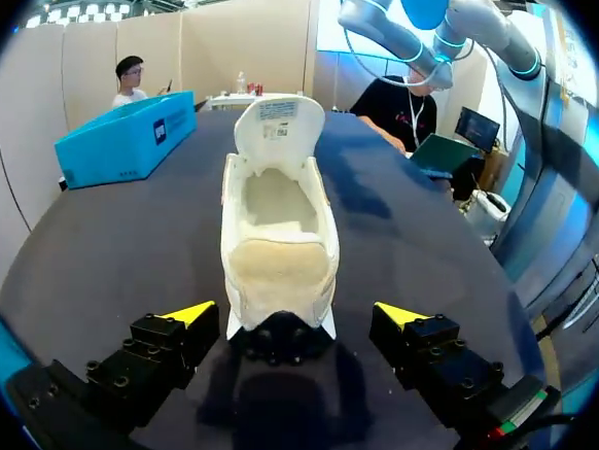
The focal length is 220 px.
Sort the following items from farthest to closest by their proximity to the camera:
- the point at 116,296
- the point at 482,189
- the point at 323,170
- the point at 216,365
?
the point at 482,189, the point at 323,170, the point at 116,296, the point at 216,365

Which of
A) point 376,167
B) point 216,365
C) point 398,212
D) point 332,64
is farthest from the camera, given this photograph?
point 332,64

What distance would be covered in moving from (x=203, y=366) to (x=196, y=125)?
71.5 cm

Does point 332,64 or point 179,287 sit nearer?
point 179,287

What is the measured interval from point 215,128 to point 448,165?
102.9cm

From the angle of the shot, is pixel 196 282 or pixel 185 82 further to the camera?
pixel 185 82

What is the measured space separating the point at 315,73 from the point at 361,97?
1035mm

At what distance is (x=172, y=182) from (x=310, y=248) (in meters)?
0.362

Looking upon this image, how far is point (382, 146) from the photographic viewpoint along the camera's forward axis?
0.590 meters

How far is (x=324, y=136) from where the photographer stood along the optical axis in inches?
23.71

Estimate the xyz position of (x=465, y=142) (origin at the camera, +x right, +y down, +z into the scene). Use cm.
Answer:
(191.8, -94.0, 183.0)

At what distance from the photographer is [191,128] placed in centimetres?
59.0

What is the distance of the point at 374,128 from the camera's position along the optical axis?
1.099 metres

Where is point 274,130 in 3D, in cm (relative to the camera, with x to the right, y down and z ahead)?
(-2.2, -8.2, 17.5)

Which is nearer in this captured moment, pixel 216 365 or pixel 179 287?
pixel 216 365

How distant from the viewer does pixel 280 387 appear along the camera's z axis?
0.455ft

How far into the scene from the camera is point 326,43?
4.658 feet

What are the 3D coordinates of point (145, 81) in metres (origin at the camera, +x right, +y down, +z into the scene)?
(-1.697, -1.582, 1.553)

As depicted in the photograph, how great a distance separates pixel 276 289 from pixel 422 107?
1375 mm

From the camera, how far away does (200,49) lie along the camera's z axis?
1699mm

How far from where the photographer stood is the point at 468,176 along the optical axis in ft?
5.861

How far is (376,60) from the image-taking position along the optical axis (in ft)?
4.598

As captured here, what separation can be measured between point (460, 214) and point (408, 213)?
0.472ft
